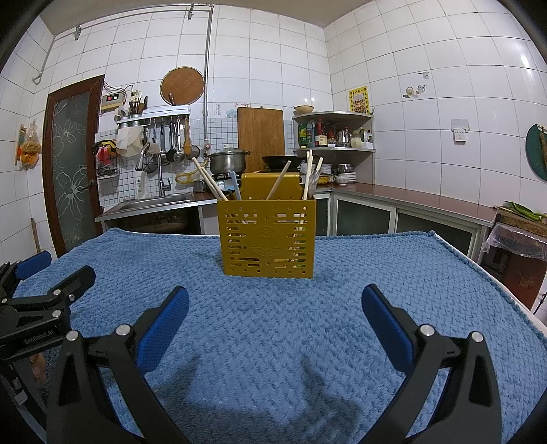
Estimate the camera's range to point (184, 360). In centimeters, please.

17.0 centimeters

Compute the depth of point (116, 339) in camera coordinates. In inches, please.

2.0 inches

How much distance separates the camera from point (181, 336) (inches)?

8.0 inches

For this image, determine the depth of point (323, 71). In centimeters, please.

183.3 centimeters

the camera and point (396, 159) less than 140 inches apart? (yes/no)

yes

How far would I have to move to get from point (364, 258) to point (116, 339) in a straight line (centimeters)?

41.4 centimeters

